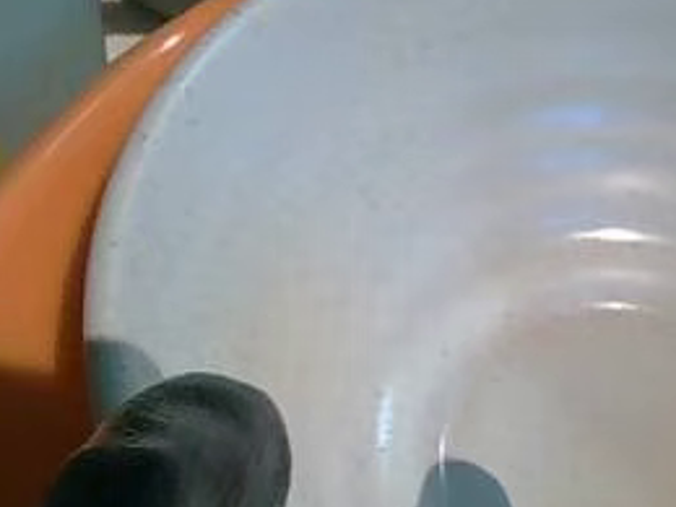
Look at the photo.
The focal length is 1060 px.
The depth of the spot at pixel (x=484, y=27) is 17.5 centimetres.
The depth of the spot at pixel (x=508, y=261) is 18.5 centimetres.
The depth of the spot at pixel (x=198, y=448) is 8.5 centimetres.
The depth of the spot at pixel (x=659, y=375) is 18.1 centimetres.
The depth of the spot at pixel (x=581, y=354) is 18.2 centimetres.
